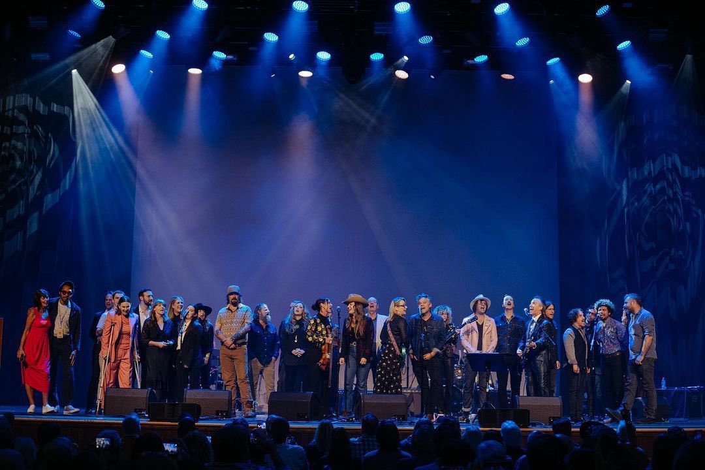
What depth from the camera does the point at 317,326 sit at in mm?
11812

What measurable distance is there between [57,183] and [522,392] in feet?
32.0

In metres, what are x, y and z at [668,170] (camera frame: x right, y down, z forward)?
(5.81, -1.18, 13.23)

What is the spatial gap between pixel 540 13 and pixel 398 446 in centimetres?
893

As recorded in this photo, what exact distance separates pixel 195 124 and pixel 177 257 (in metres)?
2.86

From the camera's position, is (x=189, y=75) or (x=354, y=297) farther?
(x=189, y=75)

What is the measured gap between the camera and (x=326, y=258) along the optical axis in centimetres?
1508

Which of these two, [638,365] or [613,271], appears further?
[613,271]

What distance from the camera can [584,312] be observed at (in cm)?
1373

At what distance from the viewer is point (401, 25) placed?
41.0ft

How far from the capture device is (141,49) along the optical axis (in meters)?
13.6

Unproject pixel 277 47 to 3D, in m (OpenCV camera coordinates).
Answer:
(-1.39, -3.45, 13.27)

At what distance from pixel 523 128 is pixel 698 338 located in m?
5.37

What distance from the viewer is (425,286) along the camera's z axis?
48.9ft

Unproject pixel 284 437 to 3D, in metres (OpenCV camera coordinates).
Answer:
(-0.55, 1.63, 5.80)

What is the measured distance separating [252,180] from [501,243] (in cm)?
540

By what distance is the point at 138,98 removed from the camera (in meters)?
15.2

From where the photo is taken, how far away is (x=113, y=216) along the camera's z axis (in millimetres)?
14766

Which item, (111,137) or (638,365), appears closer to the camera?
(638,365)

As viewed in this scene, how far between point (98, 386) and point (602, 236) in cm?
945

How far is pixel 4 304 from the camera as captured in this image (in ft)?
44.0
